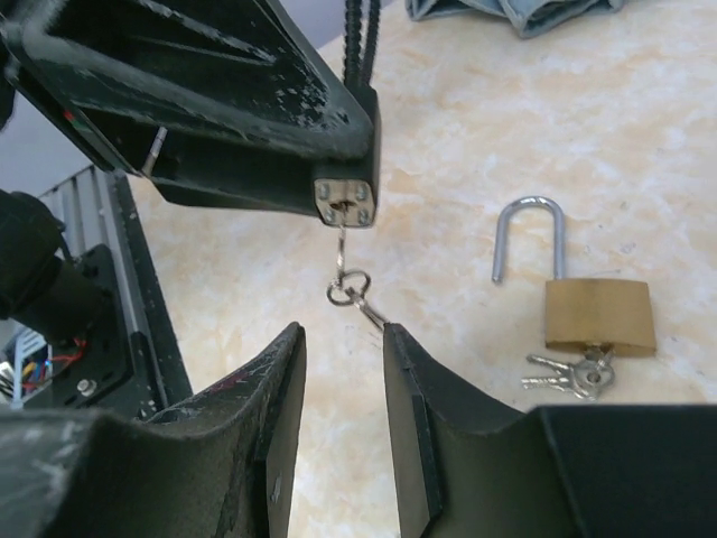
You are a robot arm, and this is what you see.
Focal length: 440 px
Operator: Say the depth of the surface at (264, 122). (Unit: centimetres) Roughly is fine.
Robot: Approximately 11 centimetres
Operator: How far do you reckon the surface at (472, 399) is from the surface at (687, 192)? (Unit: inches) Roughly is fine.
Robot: Approximately 12 inches
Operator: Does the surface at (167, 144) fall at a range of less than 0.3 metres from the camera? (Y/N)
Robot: Y
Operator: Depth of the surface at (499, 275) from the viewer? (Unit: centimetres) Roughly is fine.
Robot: Approximately 30 centimetres
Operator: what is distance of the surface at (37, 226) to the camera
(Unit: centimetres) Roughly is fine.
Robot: Approximately 34 centimetres
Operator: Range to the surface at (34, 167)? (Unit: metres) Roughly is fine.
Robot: Approximately 0.60 metres
